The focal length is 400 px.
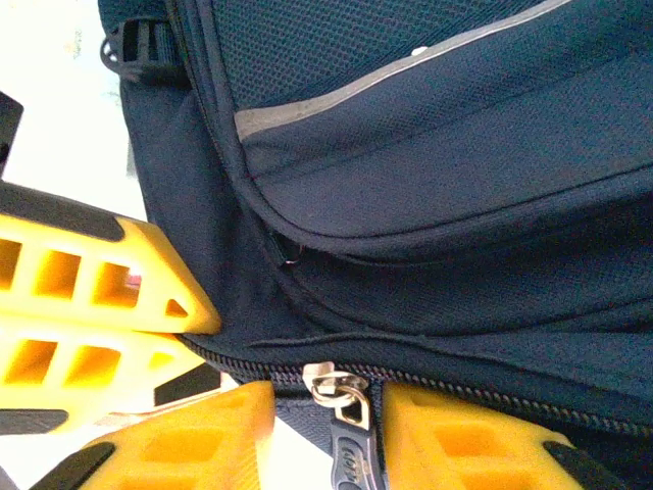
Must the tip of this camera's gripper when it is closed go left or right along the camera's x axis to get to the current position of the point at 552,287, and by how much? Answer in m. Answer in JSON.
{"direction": "right", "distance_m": 0.052}

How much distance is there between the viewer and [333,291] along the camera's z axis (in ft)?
0.387

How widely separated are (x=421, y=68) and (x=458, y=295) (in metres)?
0.058

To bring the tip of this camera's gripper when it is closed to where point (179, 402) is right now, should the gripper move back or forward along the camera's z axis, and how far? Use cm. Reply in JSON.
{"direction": "forward", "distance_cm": 9.4}

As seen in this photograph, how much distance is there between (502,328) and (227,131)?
0.094 metres

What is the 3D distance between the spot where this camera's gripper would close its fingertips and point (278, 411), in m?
0.016

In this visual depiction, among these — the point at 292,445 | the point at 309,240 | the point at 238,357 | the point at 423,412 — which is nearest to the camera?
the point at 423,412

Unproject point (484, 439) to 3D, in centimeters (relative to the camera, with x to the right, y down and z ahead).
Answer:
(2.8, 3.3, 7.0)

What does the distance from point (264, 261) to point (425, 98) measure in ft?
0.218

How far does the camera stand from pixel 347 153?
4.33 inches

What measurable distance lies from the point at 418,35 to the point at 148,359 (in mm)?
105

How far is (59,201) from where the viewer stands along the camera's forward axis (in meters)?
0.084

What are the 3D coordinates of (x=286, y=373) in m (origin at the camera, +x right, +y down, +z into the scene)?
(-0.009, 0.028, 0.090)

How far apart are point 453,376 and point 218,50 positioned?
0.112 metres

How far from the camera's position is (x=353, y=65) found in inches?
4.18

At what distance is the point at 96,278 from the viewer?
0.089 meters

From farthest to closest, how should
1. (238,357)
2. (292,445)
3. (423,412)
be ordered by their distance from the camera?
1. (292,445)
2. (238,357)
3. (423,412)

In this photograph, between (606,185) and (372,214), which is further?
(372,214)

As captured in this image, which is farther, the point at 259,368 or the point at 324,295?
the point at 324,295

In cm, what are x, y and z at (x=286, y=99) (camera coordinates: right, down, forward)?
(-1.1, -4.2, 11.4)

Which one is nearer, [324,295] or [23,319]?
[23,319]

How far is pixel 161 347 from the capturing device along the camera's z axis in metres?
0.098

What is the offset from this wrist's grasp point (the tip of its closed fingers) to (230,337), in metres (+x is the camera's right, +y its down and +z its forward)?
(-0.026, -0.012, 0.012)

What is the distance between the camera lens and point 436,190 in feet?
0.328

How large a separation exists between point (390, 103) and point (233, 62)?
51 millimetres

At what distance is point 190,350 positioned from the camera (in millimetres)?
102

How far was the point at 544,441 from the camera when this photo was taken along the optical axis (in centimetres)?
6.4
